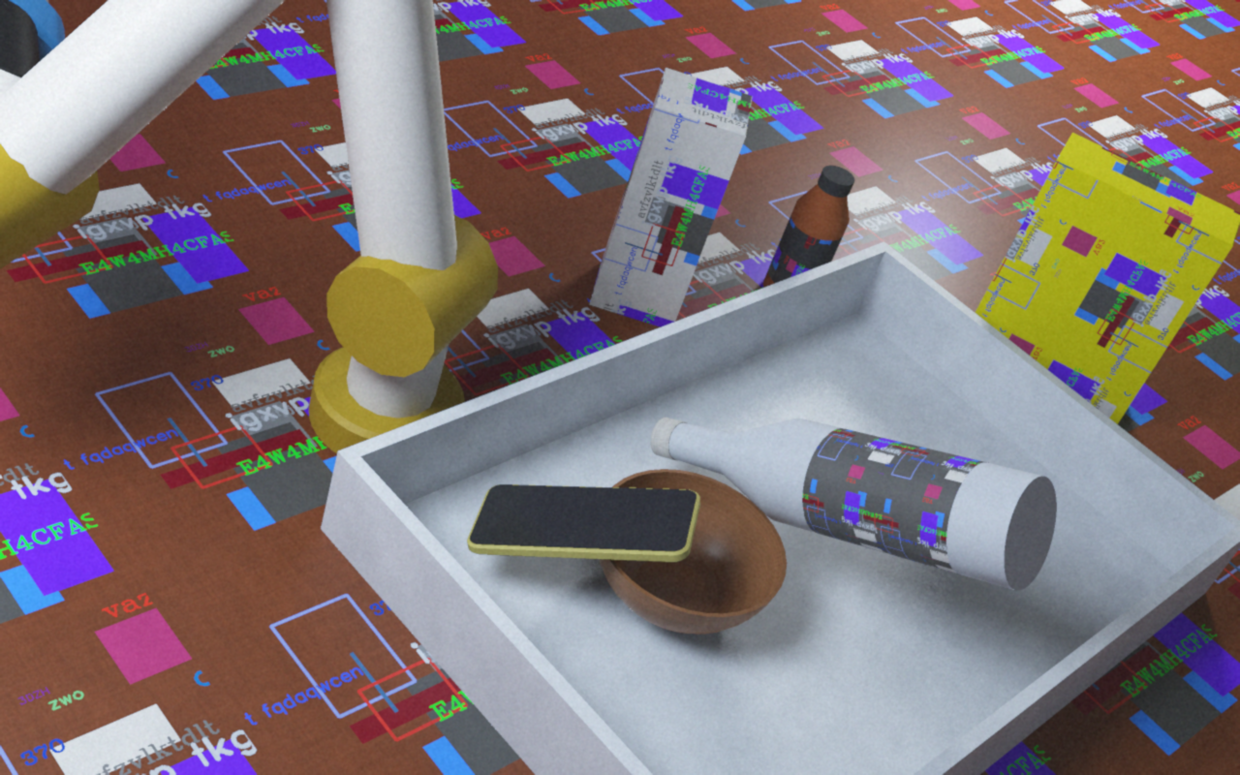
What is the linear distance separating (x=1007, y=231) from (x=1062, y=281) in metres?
0.282

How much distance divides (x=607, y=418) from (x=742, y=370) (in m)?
0.153

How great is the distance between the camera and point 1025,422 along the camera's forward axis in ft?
4.426

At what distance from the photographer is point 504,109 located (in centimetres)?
155.1

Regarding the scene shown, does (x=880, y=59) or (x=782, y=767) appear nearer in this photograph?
(x=782, y=767)

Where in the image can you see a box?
(1106, 271)

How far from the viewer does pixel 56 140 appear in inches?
34.99

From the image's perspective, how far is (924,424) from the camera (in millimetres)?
1346

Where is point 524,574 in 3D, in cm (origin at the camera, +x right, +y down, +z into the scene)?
(-6.6, 13.0, 108.9)

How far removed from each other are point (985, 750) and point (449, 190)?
1.675ft

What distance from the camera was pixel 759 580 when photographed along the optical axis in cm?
110.7

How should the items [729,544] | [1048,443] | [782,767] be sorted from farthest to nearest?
[1048,443] > [729,544] > [782,767]

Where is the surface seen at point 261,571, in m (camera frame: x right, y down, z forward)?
(-0.237, 0.121, 1.031)

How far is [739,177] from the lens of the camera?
62.11 inches

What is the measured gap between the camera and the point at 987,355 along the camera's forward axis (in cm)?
135.6

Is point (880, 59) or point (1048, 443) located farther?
point (880, 59)

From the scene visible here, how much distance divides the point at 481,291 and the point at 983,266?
0.671m

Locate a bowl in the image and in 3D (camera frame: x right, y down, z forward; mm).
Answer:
[714, 567], at (68, 130, 1134)

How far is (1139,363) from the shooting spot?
1.380 meters
